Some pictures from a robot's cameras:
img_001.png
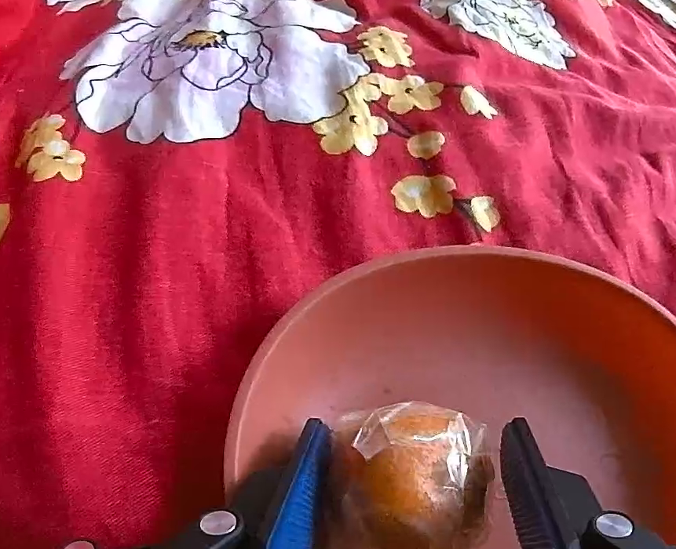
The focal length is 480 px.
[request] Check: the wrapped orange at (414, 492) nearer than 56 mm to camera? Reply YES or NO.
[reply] NO
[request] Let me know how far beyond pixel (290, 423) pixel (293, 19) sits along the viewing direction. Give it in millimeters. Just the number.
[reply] 109
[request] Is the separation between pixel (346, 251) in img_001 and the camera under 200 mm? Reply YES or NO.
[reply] YES
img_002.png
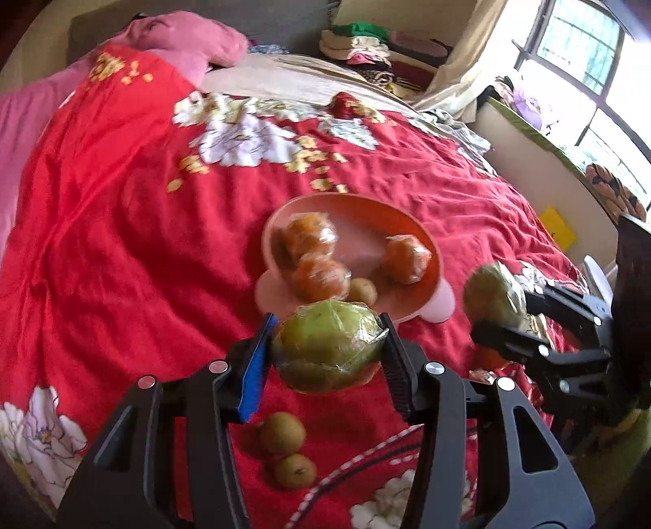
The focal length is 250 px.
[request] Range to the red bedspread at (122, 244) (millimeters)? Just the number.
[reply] 163
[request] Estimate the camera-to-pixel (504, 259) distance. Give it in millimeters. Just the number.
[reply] 271
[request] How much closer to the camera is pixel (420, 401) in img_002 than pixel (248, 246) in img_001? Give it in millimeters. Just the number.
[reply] 88
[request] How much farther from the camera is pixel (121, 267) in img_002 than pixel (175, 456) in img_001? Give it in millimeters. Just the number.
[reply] 37
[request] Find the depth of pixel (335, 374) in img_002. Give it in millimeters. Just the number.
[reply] 86
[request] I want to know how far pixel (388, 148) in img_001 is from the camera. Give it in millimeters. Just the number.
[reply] 182
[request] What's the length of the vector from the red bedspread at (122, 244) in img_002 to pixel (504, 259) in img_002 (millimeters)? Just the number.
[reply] 425
